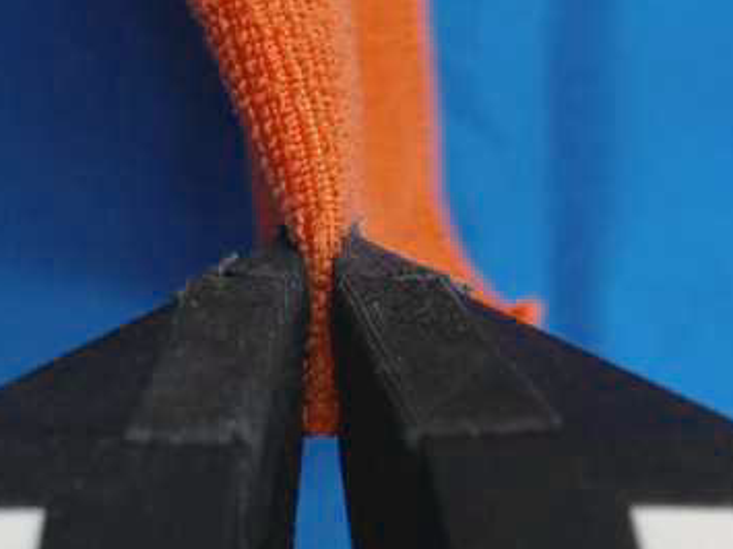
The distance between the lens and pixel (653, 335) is 30.2 cm.
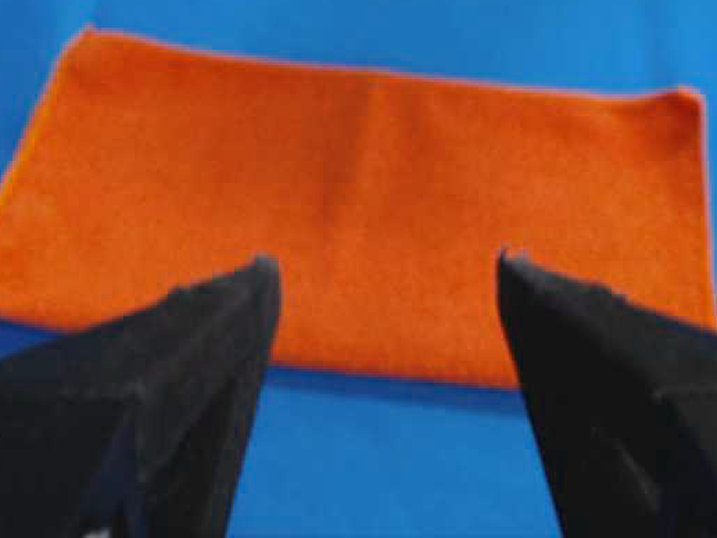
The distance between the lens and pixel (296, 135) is 39.8 cm.
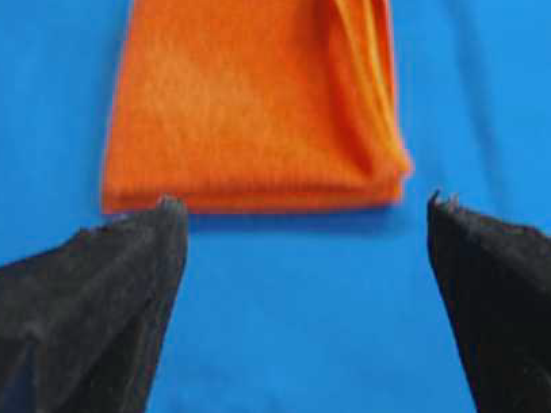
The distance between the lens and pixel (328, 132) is 41.0 cm.
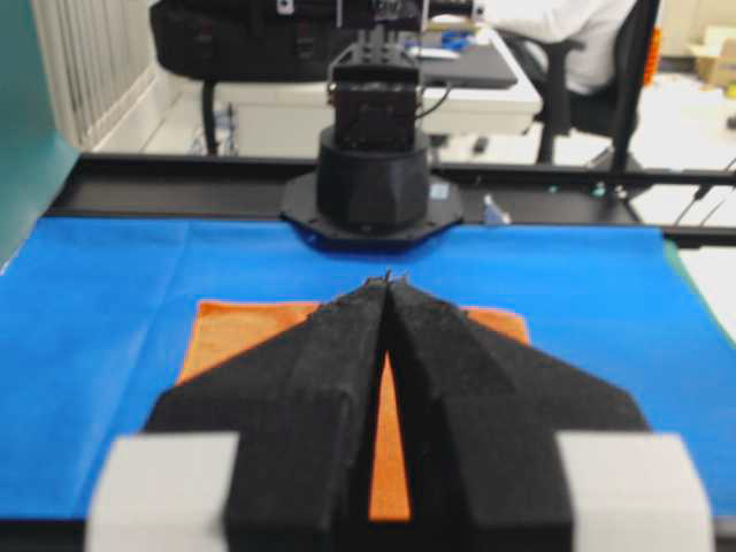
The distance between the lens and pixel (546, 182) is 94.3 cm.
